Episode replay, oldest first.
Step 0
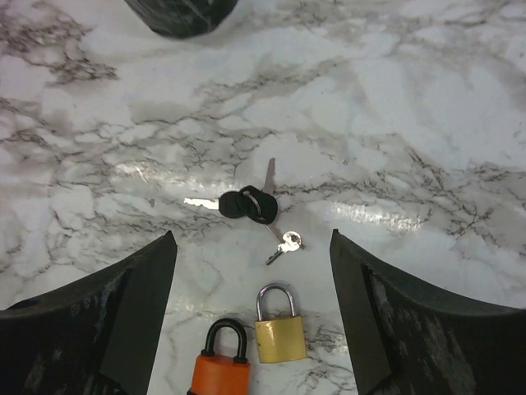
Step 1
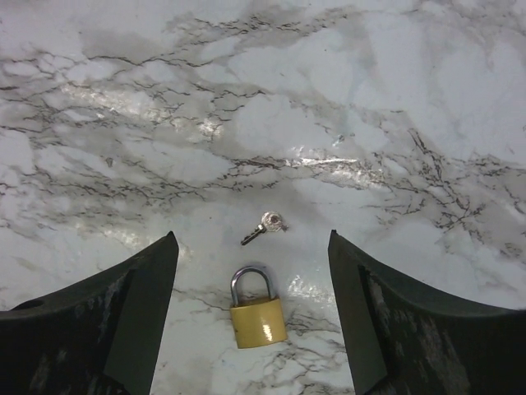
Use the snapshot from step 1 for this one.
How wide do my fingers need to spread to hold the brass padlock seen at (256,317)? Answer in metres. Side to side, the width of the brass padlock seen at (256,317) is about 0.036 m.
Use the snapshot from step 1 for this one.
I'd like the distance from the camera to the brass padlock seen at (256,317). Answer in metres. Along the camera's viewing axis, the brass padlock seen at (256,317) is 0.226 m out.
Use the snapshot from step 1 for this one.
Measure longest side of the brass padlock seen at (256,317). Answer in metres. A ruler laid along the brass padlock seen at (256,317) would read about 0.056 m.
